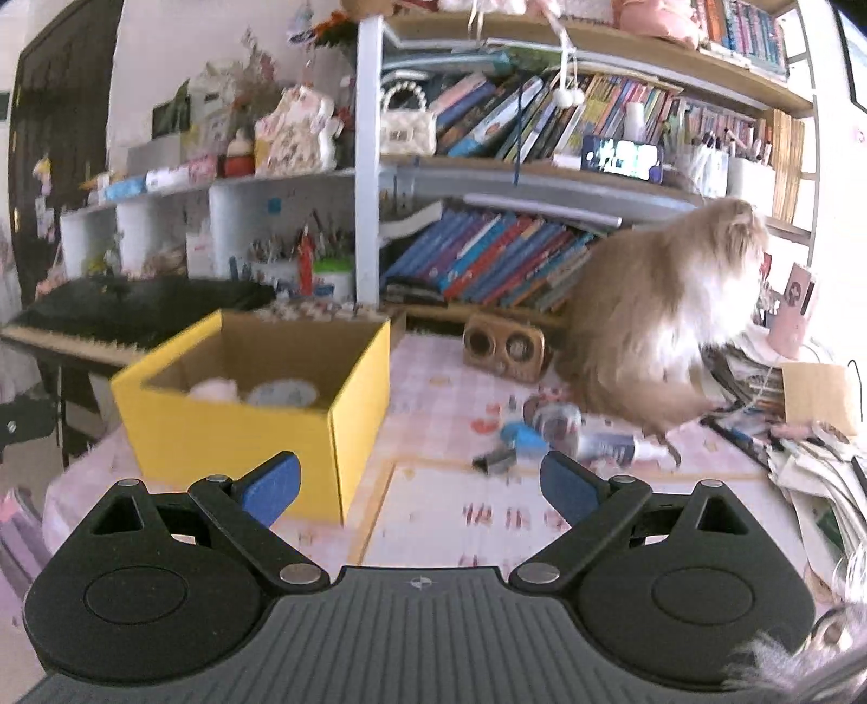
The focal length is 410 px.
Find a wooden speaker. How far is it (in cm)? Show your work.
Location: (507, 348)
Endpoints: (496, 374), (512, 321)
Span in the image = sqrt((512 - 496)^2 + (374 - 321)^2) = 55 px
True span ≈ 8.4 cm
Distance from the camera = focal length * true span / span in the image = 410 * 8.4 / 55 = 62.6 cm
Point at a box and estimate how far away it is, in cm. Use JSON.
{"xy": [182, 438], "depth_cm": 31.3}
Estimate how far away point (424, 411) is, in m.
0.511
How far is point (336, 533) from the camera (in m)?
0.321
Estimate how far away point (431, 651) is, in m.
0.041
